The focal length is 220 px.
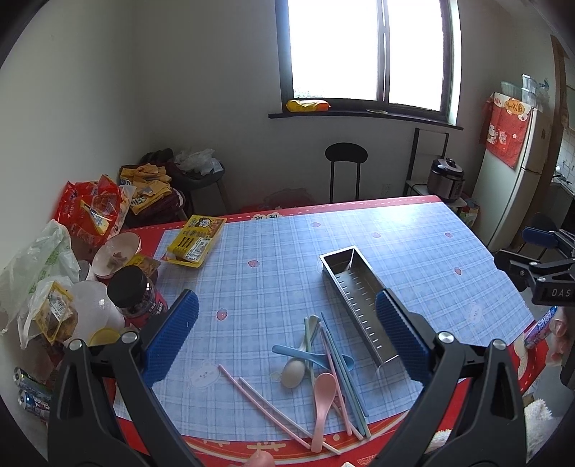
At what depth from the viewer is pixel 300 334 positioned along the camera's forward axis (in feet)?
1.317

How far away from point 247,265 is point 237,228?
16.1cm

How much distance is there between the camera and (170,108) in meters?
1.041

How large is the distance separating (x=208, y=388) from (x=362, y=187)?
1.556 metres

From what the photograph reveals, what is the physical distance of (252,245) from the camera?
2.004ft

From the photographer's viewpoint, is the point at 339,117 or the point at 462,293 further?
the point at 339,117

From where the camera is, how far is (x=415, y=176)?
5.074ft

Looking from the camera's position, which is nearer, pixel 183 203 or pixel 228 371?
pixel 228 371

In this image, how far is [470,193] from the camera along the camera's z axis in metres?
1.718

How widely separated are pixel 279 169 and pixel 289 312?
109.9 centimetres

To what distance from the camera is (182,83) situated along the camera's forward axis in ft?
3.161

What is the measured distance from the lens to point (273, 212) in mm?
729

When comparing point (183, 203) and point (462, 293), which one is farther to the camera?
point (183, 203)

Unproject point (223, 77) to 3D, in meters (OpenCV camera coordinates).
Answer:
(-0.363, -0.870, 0.999)

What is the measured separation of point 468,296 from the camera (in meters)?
0.408

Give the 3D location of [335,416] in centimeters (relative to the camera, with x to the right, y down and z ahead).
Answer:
(8.1, 31.0, 26.6)

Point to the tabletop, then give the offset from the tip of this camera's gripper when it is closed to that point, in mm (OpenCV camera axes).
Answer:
(270,251), offset (-46, 20, 460)

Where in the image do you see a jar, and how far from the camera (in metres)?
[135, 295], 0.320 metres

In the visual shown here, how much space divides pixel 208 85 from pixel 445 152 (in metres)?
1.820

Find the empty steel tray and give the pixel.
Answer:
(359, 305)
